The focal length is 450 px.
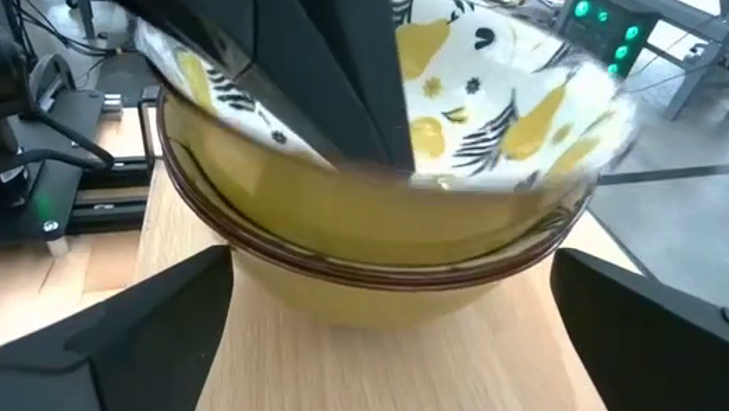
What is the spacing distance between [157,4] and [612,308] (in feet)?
0.322

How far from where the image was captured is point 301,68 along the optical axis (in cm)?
7.6

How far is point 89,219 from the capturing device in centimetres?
36.1

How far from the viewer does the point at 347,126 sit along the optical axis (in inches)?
3.25

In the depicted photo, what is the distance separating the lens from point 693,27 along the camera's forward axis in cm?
238.4

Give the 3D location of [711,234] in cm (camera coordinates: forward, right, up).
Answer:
(179.1, 135.6, -11.3)

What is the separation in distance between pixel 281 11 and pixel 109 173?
39.2cm

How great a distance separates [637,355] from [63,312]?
0.348 m

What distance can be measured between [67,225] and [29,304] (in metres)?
0.064

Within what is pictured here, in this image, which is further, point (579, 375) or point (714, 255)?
point (714, 255)

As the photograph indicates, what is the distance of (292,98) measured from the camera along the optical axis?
7.7 cm

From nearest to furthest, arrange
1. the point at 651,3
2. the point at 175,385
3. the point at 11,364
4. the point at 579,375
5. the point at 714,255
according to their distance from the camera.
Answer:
the point at 11,364 → the point at 175,385 → the point at 579,375 → the point at 714,255 → the point at 651,3

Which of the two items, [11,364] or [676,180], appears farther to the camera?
[676,180]

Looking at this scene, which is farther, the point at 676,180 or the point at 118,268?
the point at 676,180

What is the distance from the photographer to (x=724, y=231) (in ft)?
5.972

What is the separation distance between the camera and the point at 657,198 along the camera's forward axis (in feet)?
6.301

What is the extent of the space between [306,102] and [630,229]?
1961mm

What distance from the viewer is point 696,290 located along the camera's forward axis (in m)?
1.554

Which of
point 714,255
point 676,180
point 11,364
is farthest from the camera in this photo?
point 676,180

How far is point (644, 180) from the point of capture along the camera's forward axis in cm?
200.5

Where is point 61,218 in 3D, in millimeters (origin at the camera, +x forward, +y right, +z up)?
(345, -236, -10)

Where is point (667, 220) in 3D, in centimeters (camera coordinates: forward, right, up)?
(181.5, 119.9, -6.0)

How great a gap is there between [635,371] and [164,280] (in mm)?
87
